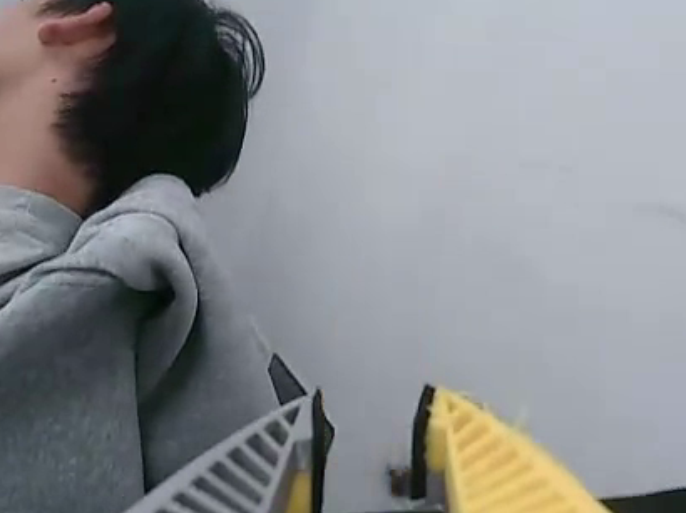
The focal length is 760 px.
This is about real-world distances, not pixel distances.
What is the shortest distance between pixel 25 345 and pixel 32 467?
0.063 m

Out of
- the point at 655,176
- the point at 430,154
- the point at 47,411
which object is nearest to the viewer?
the point at 47,411

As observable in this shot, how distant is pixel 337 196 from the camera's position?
120.3 centimetres

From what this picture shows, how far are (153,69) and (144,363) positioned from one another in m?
0.217

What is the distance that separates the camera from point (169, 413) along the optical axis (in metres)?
0.451

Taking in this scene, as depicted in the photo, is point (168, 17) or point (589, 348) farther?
point (589, 348)

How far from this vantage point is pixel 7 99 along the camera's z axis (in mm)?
532

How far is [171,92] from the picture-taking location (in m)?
0.550

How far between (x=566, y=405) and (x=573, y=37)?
1.333 ft

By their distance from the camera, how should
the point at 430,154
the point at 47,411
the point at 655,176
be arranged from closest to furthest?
the point at 47,411
the point at 655,176
the point at 430,154

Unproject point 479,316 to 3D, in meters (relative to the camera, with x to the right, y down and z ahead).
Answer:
(0.167, 0.074, 0.928)

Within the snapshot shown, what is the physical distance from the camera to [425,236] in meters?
1.020

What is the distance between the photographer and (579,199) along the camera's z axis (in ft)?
2.675

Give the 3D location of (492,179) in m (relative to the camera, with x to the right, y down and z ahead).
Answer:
(0.184, -0.095, 0.924)

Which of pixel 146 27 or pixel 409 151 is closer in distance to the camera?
pixel 146 27

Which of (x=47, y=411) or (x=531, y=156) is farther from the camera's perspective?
(x=531, y=156)

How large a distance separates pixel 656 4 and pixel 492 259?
33.6cm

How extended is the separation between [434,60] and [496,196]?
0.233 metres

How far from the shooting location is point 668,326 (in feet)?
2.370

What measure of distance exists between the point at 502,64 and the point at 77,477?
708mm

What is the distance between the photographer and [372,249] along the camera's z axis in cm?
112.0

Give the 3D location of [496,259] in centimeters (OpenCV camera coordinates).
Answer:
(18.5, 0.4, 91.3)

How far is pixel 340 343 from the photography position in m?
1.167
